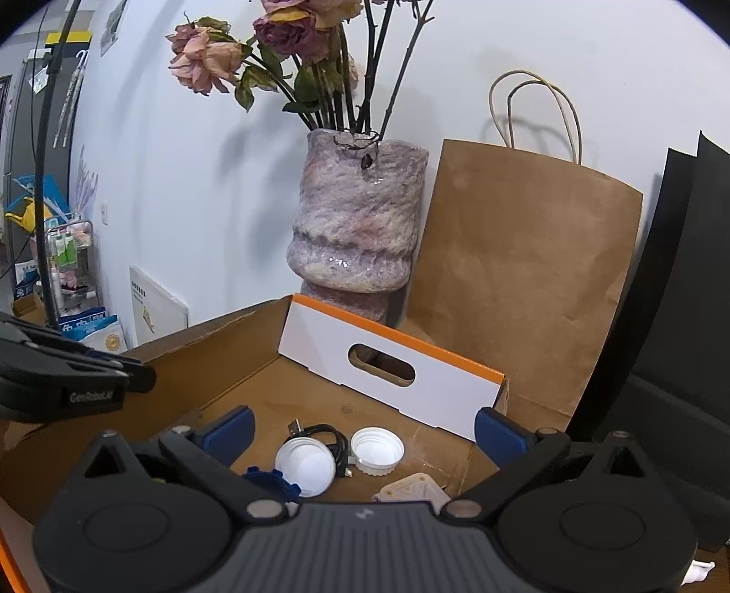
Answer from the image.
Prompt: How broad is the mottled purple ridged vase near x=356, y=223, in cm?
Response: 12.2

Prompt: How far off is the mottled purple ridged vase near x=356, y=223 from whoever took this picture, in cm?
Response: 29.4

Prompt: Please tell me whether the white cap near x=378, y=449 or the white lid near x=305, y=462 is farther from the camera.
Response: white cap

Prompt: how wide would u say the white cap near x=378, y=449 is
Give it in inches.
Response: 1.6

